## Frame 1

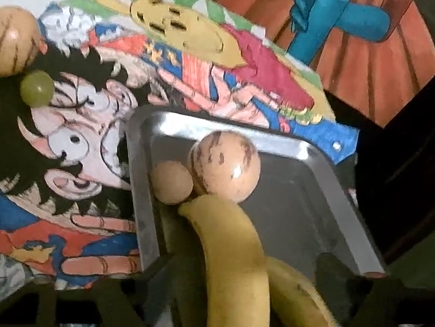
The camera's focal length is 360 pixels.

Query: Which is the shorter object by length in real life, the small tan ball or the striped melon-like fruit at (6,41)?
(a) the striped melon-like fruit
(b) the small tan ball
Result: b
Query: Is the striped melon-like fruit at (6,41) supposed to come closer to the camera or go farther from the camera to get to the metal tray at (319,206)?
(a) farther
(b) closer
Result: a
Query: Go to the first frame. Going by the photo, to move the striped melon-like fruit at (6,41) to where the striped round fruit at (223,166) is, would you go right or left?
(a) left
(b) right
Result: b
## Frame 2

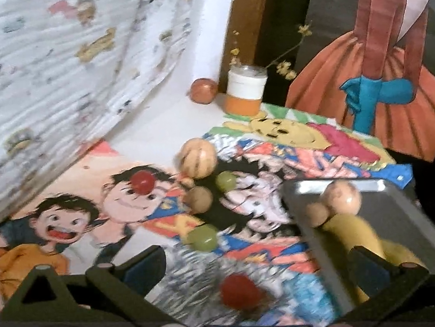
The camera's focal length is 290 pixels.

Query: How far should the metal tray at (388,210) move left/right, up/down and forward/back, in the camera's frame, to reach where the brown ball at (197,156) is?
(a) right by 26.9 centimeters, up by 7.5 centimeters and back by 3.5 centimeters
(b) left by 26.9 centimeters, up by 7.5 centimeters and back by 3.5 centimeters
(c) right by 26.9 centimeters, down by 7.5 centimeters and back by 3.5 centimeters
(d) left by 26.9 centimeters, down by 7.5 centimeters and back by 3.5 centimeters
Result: b
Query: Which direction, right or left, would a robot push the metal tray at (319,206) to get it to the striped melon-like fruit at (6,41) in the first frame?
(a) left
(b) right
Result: a
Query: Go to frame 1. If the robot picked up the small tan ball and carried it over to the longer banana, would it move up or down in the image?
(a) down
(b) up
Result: a
